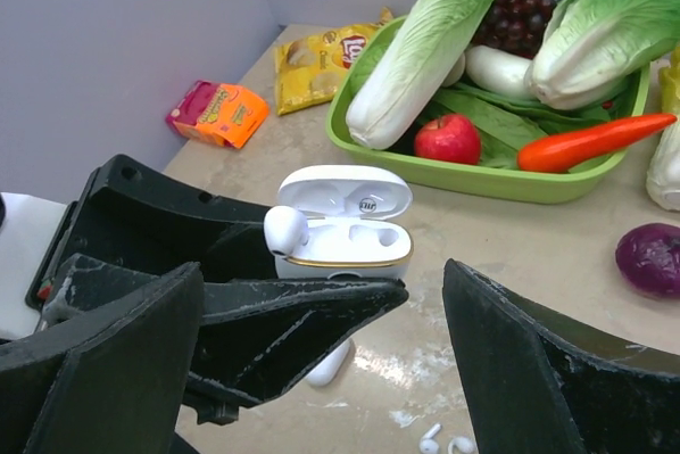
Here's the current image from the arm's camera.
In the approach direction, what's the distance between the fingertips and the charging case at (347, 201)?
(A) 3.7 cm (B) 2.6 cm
A
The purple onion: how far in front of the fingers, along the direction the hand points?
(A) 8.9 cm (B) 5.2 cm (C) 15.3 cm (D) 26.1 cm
C
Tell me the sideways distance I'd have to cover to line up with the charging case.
Right by 1.0 cm
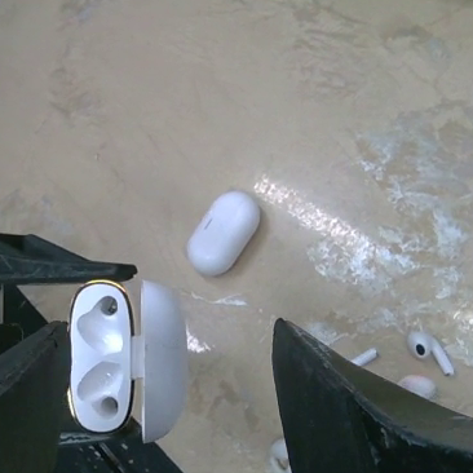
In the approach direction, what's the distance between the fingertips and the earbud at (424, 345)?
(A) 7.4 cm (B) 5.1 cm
A
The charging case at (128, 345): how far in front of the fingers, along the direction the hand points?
0.9 cm
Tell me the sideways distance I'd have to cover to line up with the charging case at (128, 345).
Left by 1.4 cm
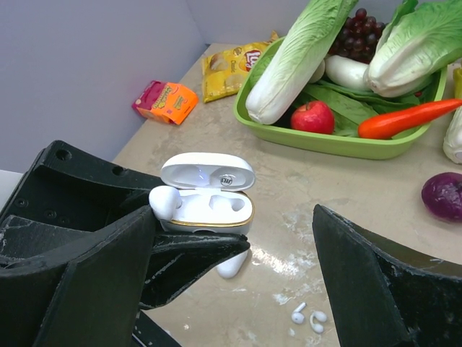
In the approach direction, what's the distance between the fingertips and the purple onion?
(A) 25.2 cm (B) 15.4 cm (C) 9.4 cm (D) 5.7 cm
B
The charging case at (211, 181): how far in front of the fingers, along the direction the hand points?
2.1 cm
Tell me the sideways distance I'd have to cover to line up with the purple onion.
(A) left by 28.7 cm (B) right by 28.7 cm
B
